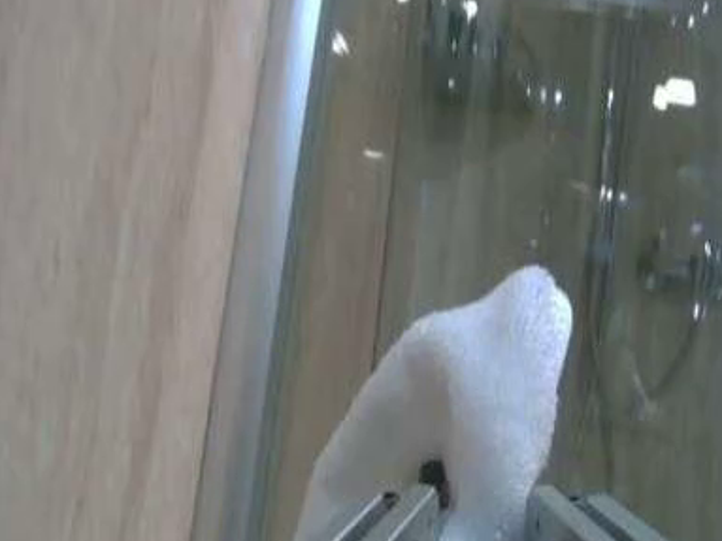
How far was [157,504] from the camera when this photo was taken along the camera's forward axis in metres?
0.365

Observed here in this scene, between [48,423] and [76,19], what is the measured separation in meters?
0.125

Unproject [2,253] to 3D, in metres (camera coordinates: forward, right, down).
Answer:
(0.241, -0.129, -0.004)

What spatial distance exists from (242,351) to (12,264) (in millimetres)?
188

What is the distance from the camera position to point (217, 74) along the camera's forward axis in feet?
1.232

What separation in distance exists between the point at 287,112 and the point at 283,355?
127 mm

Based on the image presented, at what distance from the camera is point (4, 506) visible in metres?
0.257

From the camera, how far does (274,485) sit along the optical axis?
41.9 cm

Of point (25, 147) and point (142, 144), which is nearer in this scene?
point (25, 147)

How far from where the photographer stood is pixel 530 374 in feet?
0.544

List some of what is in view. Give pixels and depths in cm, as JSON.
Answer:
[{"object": "towel", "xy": [455, 413], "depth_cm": 17.1}]

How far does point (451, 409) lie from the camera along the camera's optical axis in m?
0.172

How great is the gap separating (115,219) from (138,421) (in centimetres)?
8.5

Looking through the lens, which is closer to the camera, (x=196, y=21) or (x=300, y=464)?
(x=196, y=21)

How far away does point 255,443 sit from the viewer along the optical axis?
1.376 ft

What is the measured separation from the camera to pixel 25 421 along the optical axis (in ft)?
0.860

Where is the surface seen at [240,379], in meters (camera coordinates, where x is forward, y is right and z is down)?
(0.420, -0.078, 0.055)

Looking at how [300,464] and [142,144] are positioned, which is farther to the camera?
[300,464]
